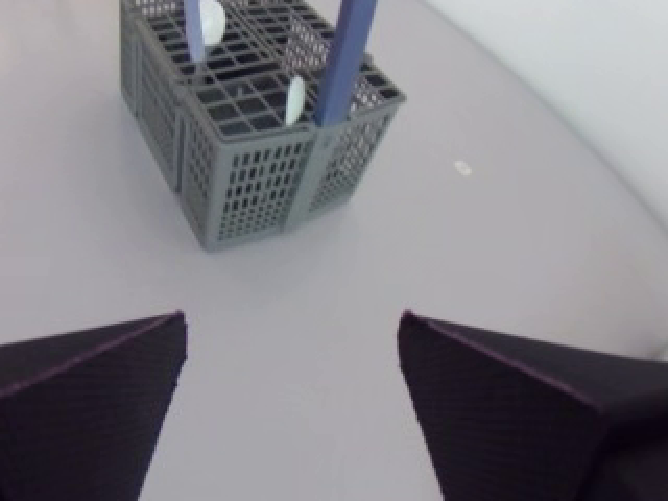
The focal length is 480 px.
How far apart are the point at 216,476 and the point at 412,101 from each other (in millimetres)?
449

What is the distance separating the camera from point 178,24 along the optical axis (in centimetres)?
30.9

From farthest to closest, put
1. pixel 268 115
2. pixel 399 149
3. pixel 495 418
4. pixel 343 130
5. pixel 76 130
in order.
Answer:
pixel 399 149 → pixel 76 130 → pixel 343 130 → pixel 268 115 → pixel 495 418

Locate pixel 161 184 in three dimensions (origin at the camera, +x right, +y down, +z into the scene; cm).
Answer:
(-14.1, -5.3, 36.9)

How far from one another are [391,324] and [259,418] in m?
0.124

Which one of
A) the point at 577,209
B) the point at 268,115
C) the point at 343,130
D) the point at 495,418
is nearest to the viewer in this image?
the point at 495,418

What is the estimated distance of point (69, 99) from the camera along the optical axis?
39.2 centimetres

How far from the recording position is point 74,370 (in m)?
0.061

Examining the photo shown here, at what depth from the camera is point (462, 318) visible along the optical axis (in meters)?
0.381

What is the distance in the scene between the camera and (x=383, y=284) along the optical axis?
377 mm

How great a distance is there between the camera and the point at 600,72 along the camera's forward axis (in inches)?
22.36

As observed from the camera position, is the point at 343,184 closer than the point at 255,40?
No

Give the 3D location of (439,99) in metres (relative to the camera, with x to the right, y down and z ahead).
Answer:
(0.133, -0.185, 0.558)

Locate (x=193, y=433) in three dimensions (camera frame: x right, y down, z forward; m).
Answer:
(-0.085, 0.116, 0.273)

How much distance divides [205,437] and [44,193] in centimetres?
22.9

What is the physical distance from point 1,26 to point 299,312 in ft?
1.621

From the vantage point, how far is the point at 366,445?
30.1cm

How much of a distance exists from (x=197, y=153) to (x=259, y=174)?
1.66 inches

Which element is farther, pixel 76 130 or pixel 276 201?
pixel 76 130

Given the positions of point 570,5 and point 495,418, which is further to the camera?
point 570,5

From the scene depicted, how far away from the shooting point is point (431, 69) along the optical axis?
0.593 meters

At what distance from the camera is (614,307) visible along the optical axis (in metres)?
0.442

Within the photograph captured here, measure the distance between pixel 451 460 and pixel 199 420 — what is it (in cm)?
22.7
